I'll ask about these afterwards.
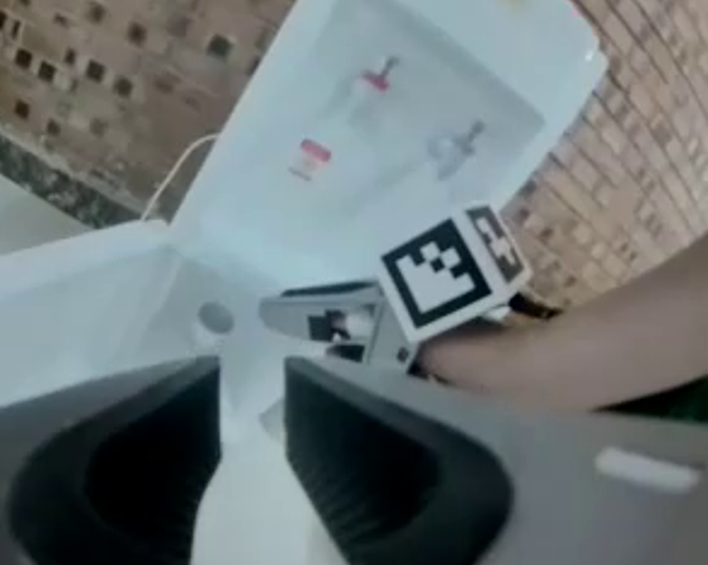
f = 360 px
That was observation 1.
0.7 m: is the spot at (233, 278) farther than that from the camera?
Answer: no
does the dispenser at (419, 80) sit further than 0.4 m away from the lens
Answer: no
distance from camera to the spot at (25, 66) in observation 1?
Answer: Measured from the camera, the spot at (25, 66) in observation 1 is 0.485 m away.
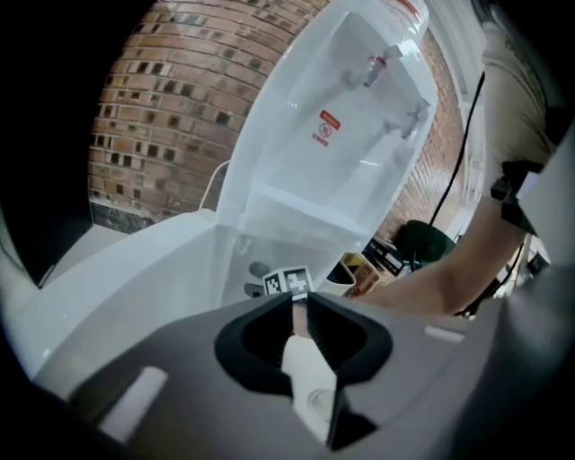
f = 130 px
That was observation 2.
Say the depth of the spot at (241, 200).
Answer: The spot at (241, 200) lies at roughly 0.151 m from the camera.
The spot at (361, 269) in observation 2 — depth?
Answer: Seen from the camera, the spot at (361, 269) in observation 2 lies at a depth of 0.541 m.
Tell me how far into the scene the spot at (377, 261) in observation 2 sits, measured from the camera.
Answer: The spot at (377, 261) in observation 2 is at a depth of 0.611 m.
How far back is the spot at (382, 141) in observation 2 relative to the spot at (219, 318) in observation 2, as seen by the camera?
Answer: The camera's distance to the spot at (382, 141) in observation 2 is greater than its distance to the spot at (219, 318) in observation 2 by 0.129 m.
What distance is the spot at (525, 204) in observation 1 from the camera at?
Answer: The spot at (525, 204) in observation 1 appears at a camera distance of 0.923 m.
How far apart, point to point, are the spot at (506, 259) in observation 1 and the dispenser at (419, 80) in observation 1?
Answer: The spot at (506, 259) in observation 1 and the dispenser at (419, 80) in observation 1 sit about 0.183 m from each other.
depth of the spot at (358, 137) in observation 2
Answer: The spot at (358, 137) in observation 2 sits 0.178 m from the camera.
